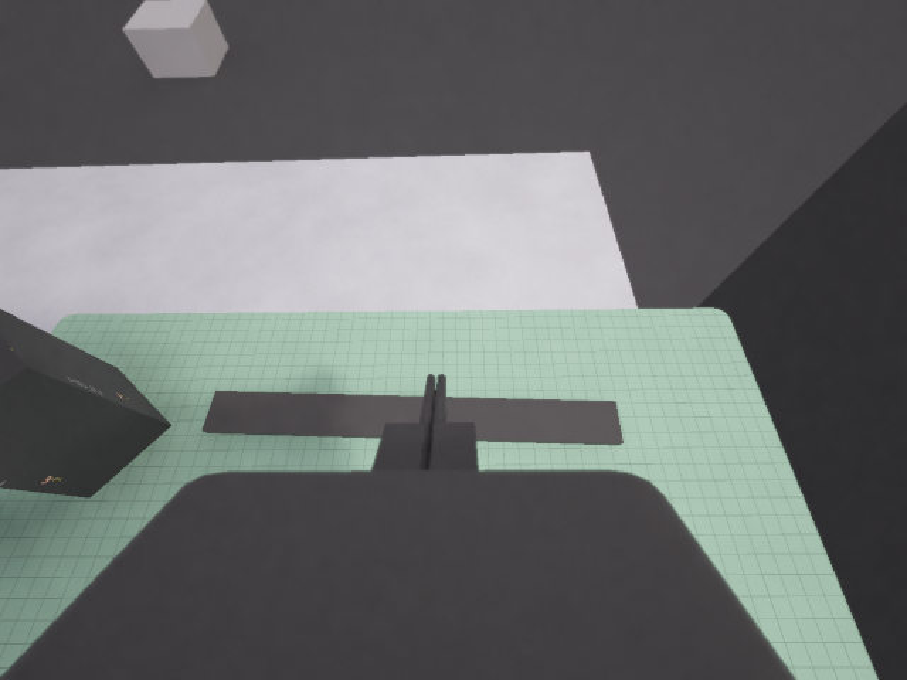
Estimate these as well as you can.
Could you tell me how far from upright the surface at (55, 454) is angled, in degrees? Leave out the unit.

0

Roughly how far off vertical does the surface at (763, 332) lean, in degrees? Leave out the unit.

0

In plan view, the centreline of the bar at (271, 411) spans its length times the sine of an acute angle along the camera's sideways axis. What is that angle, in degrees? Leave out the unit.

87

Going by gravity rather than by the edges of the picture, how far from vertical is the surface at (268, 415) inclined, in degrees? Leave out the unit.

90

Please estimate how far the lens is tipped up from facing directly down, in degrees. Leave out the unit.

28

